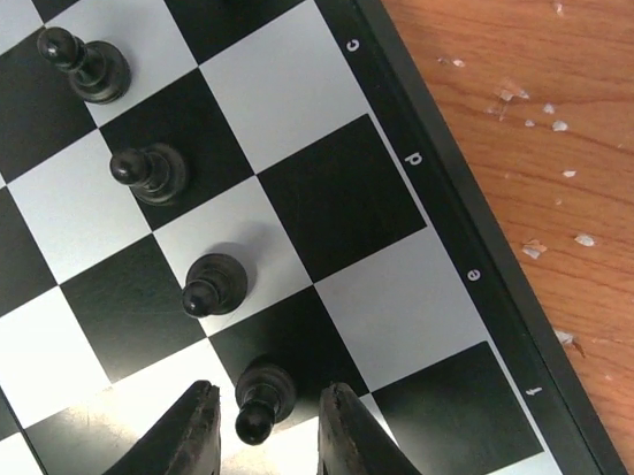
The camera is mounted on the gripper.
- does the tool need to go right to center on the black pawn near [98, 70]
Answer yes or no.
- No.
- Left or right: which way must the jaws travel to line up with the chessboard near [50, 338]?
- Left.
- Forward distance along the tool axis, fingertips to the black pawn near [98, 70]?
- 45mm.
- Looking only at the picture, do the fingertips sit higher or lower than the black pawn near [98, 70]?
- Lower.
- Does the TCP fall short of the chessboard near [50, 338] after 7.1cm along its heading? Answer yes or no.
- No.
